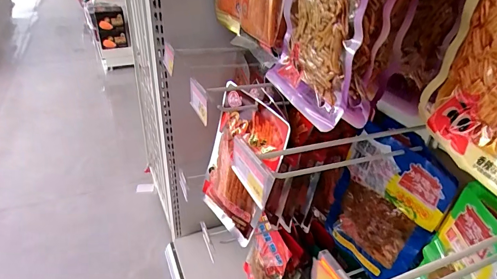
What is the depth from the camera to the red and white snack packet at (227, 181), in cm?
58.9
